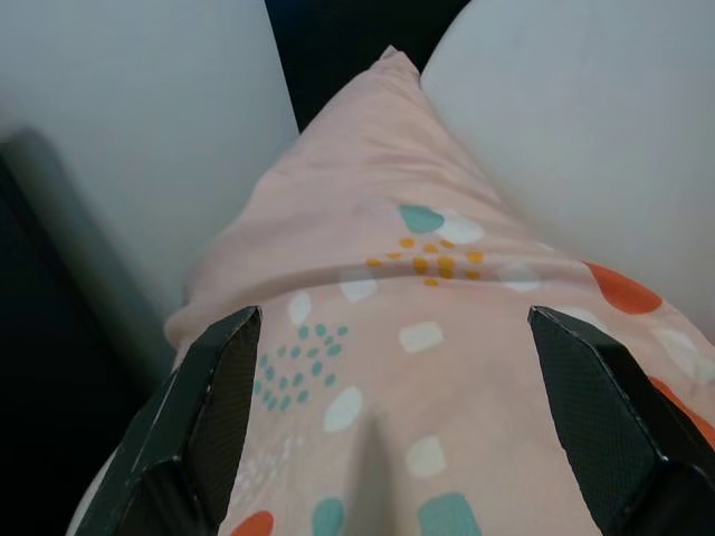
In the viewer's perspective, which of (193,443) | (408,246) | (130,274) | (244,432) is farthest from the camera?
(130,274)

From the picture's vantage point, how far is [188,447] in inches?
2.71

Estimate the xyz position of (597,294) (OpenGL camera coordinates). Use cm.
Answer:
(11.3, -1.4, -21.3)

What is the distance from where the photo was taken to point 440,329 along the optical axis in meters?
0.219

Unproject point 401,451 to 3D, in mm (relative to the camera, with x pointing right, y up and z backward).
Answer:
(17, -72, -173)

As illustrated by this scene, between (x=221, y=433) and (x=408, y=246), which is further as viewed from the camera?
(x=408, y=246)

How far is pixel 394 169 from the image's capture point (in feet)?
1.143

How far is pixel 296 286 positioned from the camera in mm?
290

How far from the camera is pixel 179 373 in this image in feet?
0.259

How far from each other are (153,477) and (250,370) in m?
0.038

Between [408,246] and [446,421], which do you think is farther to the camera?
[408,246]

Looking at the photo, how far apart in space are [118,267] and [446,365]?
826 millimetres

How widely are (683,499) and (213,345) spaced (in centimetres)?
7.9

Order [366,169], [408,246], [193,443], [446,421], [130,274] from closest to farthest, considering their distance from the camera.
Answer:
[193,443] → [446,421] → [408,246] → [366,169] → [130,274]

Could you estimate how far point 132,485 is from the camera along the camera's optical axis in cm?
6.3

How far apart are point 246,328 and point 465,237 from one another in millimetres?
193

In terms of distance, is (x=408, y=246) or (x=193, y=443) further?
(x=408, y=246)

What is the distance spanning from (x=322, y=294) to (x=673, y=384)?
177mm

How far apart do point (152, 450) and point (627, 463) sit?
75 millimetres

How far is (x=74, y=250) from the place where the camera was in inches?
33.28

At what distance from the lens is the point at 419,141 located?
1.210 ft

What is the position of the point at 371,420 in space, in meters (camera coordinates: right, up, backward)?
(0.006, -0.065, -0.187)

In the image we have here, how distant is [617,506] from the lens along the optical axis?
0.251 ft
